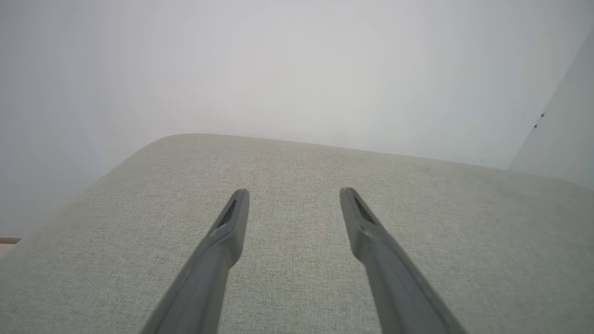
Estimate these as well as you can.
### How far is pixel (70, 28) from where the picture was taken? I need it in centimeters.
roughly 54.6 cm

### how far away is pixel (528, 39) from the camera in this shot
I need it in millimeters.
roughly 561 mm

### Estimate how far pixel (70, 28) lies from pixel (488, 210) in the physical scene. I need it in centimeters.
roughly 97.4 cm

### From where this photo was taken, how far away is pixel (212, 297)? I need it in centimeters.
roughly 6.6 cm

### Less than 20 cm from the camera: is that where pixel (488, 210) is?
no

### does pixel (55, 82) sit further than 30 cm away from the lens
yes

